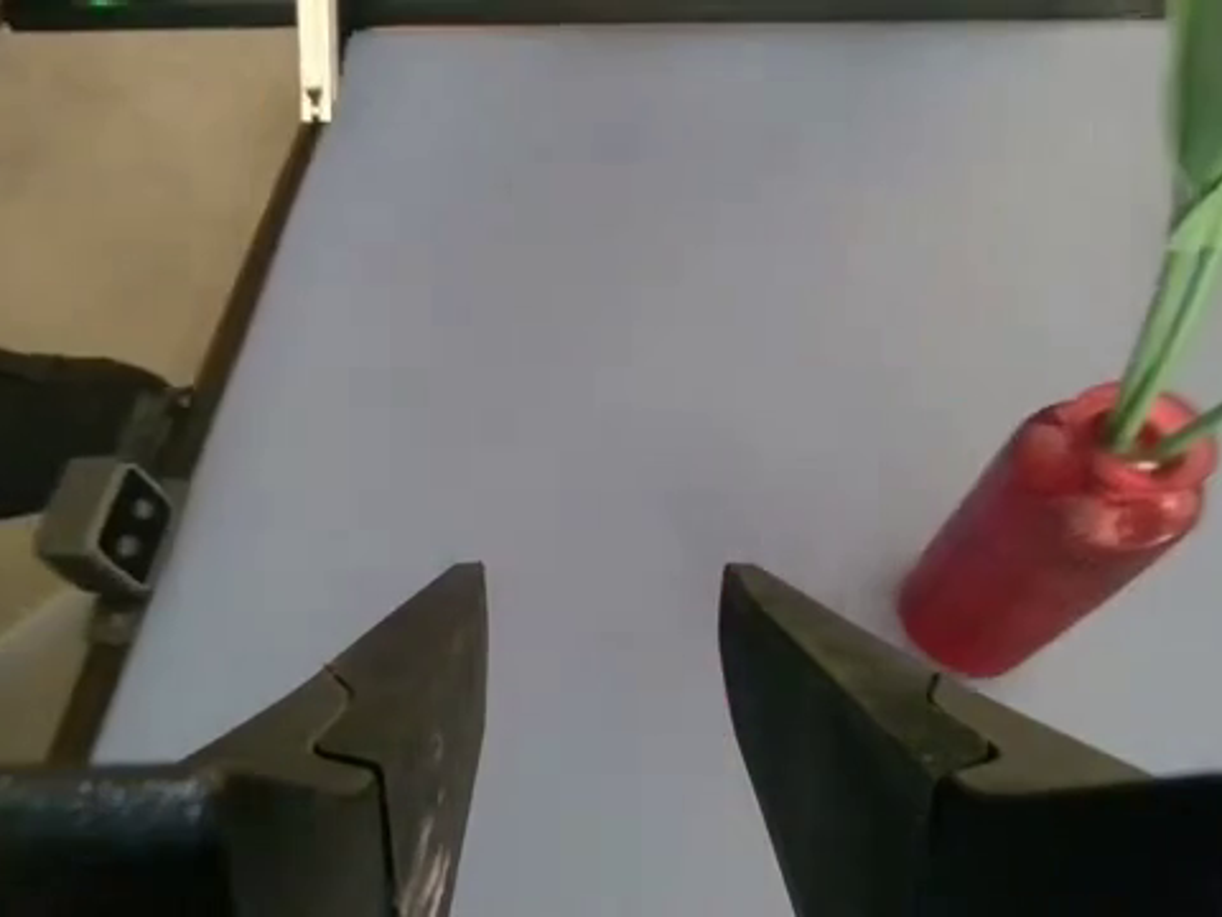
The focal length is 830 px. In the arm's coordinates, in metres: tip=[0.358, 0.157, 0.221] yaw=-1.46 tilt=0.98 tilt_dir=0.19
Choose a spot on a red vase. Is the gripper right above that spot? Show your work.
Red vase: pixel (1052, 520)
Where the gripper would land: (628, 880)
Gap right in the image ≈ 0.124 m
Gap up in the image ≈ 0.073 m
Image right, in the arm's axes = (cos(yaw), sin(yaw)) = (cos(-1.46), sin(-1.46)) = (0.111, -0.994)
Image up, in the arm's axes = (-sin(yaw), cos(yaw)) = (0.994, 0.111)
Move = gap right × image right + gap up × image up = 0.124 × (0.111, -0.994) + 0.073 × (0.994, 0.111) = (0.086, -0.115) m
New position = tip + move = (0.358, 0.157) + (0.086, -0.115) = (0.444, 0.042) m
Distance to move = √(0.086² + (-0.115)²) = 0.144 m
Lined up (within 0.02 m)? 0.144 ≥ 0.02, so no
